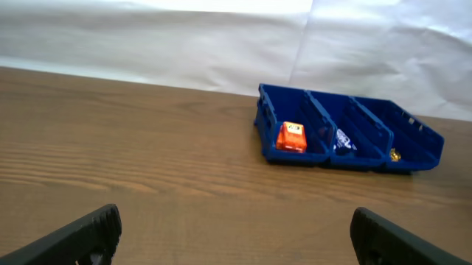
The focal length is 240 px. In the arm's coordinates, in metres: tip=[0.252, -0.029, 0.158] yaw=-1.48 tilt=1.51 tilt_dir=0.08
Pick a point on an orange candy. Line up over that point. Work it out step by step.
Orange candy: pixel (291, 138)
Going straight down, the gripper lands: below the picture
Offset right in the picture ≈ 0.100 m
Offset up in the picture ≈ 0.273 m
Picture right, in the arm's axes = (cos(yaw), sin(yaw)) = (cos(-1.48), sin(-1.48)) = (0.091, -0.996)
Picture up, in the arm's axes = (-sin(yaw), cos(yaw)) = (0.996, 0.091)
Move = offset right × picture right + offset up × picture up = 0.100 × (0.091, -0.996) + 0.273 × (0.996, 0.091) = (0.281, -0.075) m
Goal = tip + move = (0.252, -0.029) + (0.281, -0.075) = (0.533, -0.104) m
Length of the move = √(0.281² + (-0.075)²) = 0.291 m
Lined up before the move (within 0.02 m)? 0.291 ≥ 0.02, so no
